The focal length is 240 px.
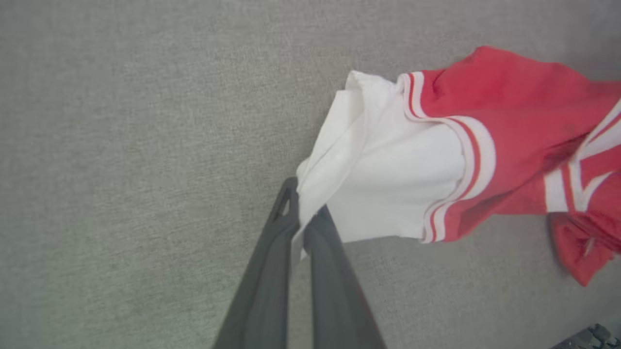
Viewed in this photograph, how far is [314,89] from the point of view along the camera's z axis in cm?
17.3

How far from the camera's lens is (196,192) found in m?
0.152

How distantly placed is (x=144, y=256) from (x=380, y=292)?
153 millimetres

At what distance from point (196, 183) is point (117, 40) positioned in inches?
5.04

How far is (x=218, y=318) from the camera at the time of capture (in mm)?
143

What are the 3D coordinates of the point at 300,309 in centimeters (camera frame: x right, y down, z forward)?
(-0.5, 9.1, 15.0)

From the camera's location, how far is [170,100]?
0.533 ft

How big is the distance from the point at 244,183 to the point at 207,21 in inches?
5.16

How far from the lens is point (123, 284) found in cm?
13.9

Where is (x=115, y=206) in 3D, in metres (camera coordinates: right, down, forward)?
(-0.122, 0.025, 0.146)

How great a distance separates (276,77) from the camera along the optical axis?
6.79 inches

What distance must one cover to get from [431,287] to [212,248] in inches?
5.93

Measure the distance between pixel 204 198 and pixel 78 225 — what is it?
0.080m

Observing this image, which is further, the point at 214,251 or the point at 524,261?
the point at 524,261

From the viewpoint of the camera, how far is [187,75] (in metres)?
0.167

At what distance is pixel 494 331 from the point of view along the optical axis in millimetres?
167

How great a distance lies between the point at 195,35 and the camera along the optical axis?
0.576 ft

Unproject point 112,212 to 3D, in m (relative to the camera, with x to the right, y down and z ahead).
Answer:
(-0.123, 0.029, 0.145)

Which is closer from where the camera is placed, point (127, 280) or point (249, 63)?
point (127, 280)

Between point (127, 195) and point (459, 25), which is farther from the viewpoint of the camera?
point (459, 25)

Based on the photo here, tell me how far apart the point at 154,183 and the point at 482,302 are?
0.244 metres
